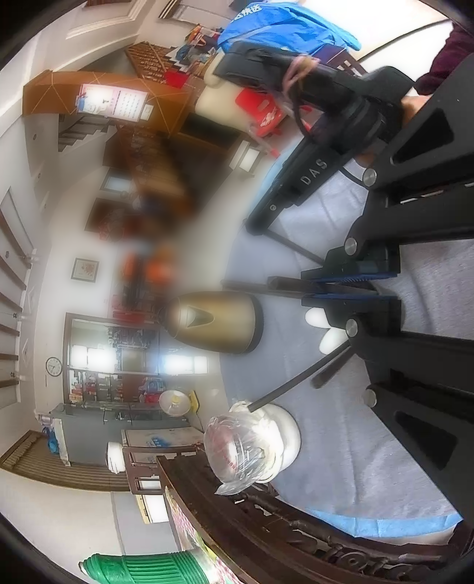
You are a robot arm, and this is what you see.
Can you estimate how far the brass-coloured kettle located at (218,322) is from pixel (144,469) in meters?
1.30 metres

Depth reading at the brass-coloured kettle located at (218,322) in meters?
0.48 metres

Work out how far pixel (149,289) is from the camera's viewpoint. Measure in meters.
4.04 metres

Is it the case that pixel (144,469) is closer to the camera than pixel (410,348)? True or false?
false

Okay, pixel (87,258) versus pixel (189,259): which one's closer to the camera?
pixel (189,259)

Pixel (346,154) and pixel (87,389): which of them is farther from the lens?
pixel (87,389)

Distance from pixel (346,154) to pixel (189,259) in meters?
3.24 metres

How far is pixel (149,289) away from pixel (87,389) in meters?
2.37 metres

